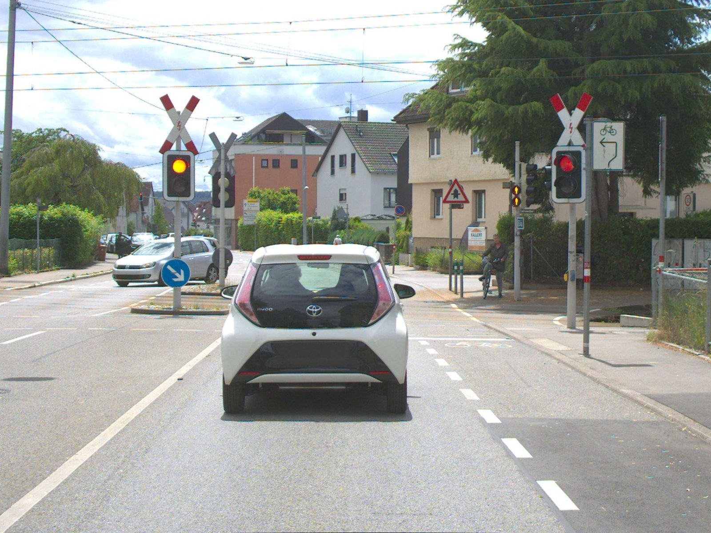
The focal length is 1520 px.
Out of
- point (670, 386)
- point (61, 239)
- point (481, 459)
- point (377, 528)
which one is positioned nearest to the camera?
point (377, 528)

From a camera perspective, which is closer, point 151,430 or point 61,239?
point 151,430

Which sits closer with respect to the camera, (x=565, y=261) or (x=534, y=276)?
(x=534, y=276)

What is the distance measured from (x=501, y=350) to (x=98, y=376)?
6.92 metres

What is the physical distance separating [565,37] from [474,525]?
3282 centimetres

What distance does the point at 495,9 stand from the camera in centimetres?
4050

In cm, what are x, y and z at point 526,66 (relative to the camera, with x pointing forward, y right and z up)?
(3867, 434, 505)

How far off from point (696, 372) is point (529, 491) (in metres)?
8.91

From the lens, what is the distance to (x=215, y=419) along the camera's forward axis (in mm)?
12847

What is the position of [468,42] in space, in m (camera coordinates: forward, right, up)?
(40.63, 3.01, 5.93)

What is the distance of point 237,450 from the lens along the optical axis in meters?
11.1

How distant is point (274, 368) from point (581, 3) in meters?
31.8

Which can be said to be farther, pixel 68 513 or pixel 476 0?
pixel 476 0

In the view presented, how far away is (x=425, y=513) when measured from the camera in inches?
339

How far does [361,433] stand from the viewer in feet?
39.0

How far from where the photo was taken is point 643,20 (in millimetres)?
38035

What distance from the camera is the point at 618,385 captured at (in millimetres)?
16092

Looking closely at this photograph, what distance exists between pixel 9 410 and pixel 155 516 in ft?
17.7

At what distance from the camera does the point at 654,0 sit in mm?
37859

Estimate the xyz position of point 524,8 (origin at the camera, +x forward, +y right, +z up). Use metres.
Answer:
(39.90, 4.44, 6.72)

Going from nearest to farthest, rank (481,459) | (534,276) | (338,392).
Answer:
(481,459), (338,392), (534,276)

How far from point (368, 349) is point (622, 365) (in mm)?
6680

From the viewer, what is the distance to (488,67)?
4062 cm
